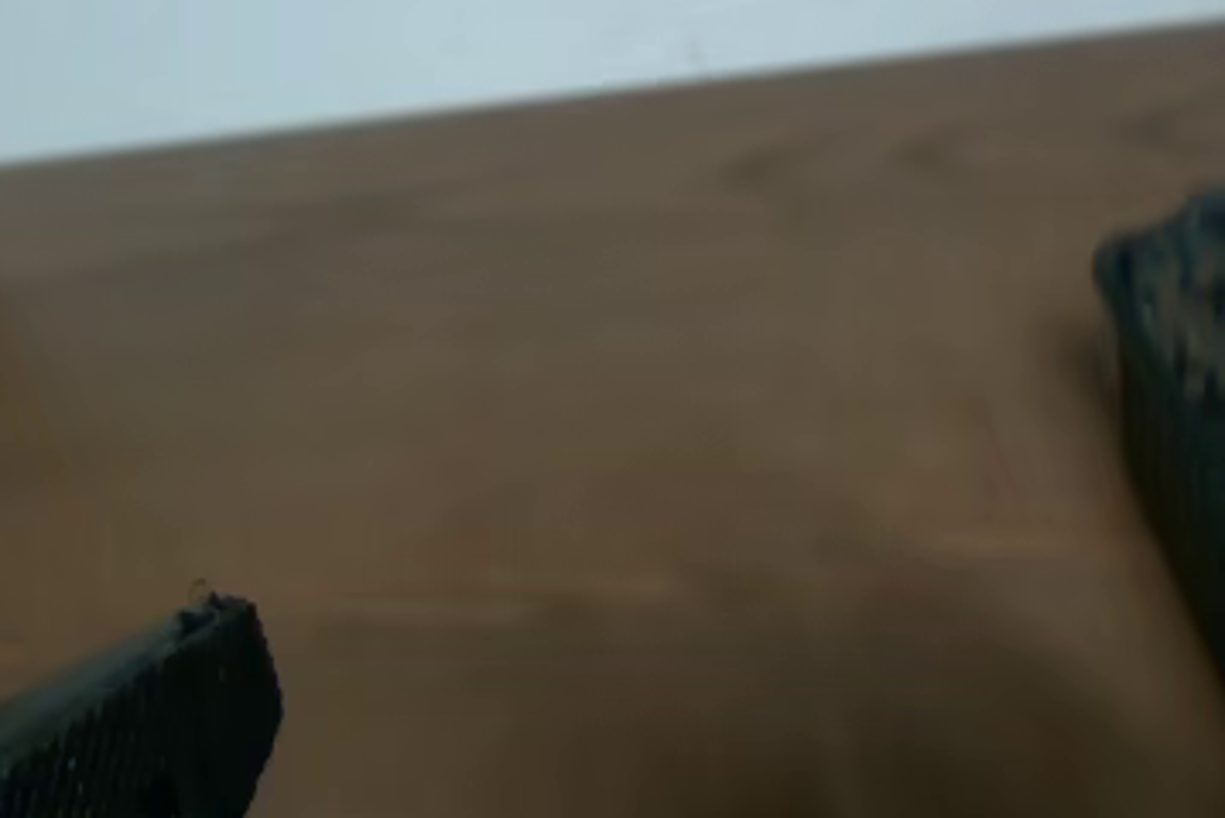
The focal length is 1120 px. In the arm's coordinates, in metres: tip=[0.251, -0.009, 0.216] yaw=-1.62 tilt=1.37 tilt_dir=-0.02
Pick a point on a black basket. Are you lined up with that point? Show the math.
Black basket: at (1216, 381)
Spot straight below the gripper: below the image
Offset right in the image ≈ 0.132 m
Offset up in the image ≈ 0.228 m
Image right, in the arm's axes = (cos(yaw), sin(yaw)) = (cos(-1.62), sin(-1.62)) = (-0.049, -0.999)
Image up, in the arm's axes = (-sin(yaw), cos(yaw)) = (0.999, -0.049)
Move = offset right × image right + offset up × image up = 0.132 × (-0.049, -0.999) + 0.228 × (0.999, -0.049) = (0.221, -0.143) m
Goal = tip + move = (0.251, -0.009) + (0.221, -0.143) = (0.472, -0.152) m
Distance to move = √(0.221² + (-0.143)²) = 0.263 m
Lined up (within 0.02 m)? 0.263 ≥ 0.02, so no
